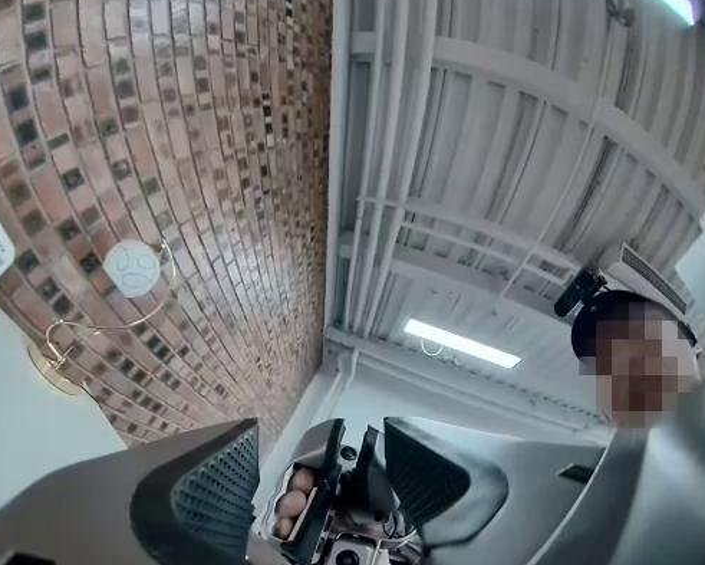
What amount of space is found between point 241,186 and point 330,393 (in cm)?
267.0

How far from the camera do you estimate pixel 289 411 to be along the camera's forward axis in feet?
7.813

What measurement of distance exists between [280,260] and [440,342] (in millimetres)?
1751

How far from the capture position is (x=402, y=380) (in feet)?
10.019

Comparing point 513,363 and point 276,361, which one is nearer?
point 276,361

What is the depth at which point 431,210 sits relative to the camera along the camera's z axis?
169.4cm

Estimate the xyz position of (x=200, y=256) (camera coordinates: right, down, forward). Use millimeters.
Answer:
(-539, -105, 668)

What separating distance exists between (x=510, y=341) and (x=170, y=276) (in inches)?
130.15

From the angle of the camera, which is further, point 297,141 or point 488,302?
point 488,302

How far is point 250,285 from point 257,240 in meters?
0.226

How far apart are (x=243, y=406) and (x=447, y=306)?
7.714ft

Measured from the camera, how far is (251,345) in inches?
46.28

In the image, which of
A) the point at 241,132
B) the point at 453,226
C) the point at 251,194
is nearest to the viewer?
the point at 241,132

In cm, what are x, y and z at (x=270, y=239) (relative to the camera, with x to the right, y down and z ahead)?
(-41.5, -22.9, 106.2)

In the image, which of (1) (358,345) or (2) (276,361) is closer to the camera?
(2) (276,361)

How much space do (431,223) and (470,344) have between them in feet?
4.028

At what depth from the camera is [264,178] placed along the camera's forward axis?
875 mm

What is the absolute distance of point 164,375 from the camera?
1.941ft

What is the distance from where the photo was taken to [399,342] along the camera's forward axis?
318.5 centimetres

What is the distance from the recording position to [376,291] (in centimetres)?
217.8

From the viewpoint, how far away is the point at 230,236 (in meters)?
0.786

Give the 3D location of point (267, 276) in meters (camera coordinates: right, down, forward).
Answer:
(-0.465, -0.038, 1.139)

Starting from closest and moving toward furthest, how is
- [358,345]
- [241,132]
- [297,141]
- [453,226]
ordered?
[241,132] → [297,141] → [453,226] → [358,345]
